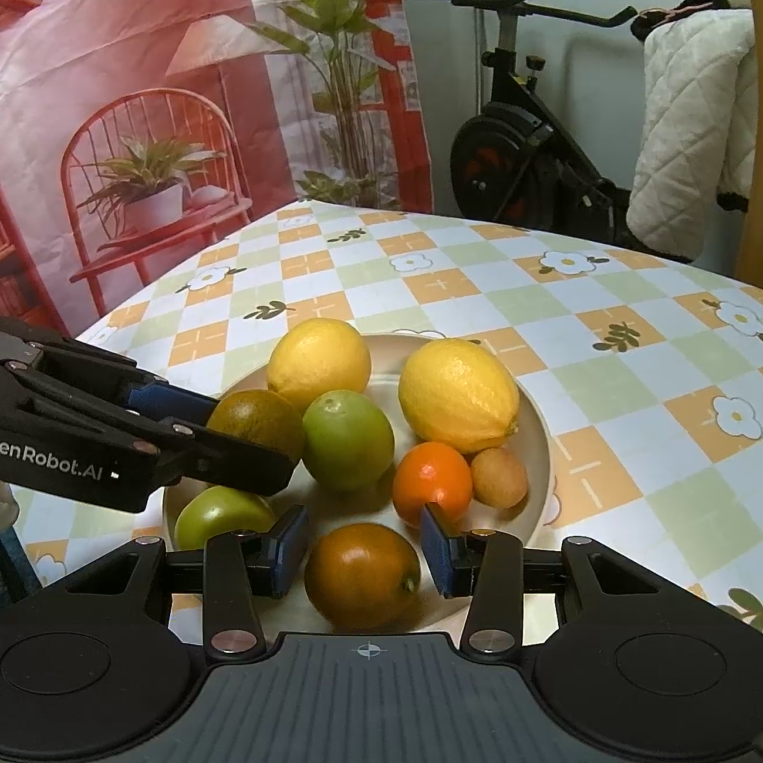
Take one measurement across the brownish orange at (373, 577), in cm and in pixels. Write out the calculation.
True span ≈ 3.8 cm
Opposite edges: (304, 577), (421, 577)
Apparent span = 421 − 304 = 117 px
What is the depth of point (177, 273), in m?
0.52
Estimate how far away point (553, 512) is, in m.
0.20
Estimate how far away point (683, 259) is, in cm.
62.7
